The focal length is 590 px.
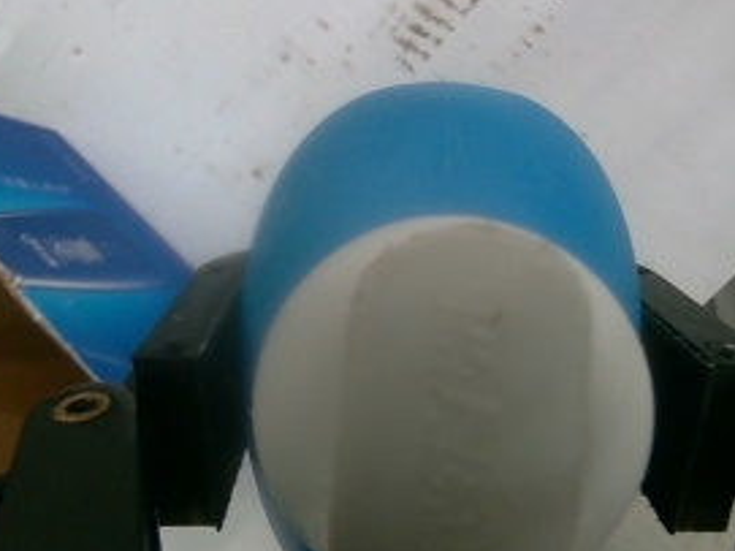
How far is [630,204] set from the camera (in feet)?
1.159

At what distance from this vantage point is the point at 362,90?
0.372 metres

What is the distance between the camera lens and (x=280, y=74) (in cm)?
38.0

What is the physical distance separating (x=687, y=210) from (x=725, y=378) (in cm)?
31.2

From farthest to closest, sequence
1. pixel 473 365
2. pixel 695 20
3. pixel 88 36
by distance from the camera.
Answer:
pixel 88 36 > pixel 695 20 > pixel 473 365

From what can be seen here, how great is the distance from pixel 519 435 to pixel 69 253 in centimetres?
28.1

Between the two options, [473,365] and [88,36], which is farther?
[88,36]

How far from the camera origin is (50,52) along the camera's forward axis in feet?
1.326

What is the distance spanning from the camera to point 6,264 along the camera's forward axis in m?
0.245

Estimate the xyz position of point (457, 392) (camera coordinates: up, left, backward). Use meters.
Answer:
(-0.013, -0.010, -0.065)

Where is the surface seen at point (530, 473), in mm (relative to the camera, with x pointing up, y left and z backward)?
(-22, -18, -66)

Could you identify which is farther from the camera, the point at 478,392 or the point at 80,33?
the point at 80,33

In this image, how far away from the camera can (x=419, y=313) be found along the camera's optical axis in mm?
65

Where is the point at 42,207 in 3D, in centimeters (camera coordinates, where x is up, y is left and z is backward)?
(3.6, 17.1, -30.5)

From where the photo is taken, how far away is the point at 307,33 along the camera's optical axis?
375 mm

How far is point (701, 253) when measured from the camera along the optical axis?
349 millimetres

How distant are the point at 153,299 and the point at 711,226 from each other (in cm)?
32.4

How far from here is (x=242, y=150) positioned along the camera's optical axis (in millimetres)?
387

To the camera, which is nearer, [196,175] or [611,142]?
[611,142]

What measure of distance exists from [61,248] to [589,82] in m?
0.308

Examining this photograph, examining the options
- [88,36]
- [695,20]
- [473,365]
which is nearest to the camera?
[473,365]

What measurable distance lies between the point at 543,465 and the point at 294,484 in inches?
1.12
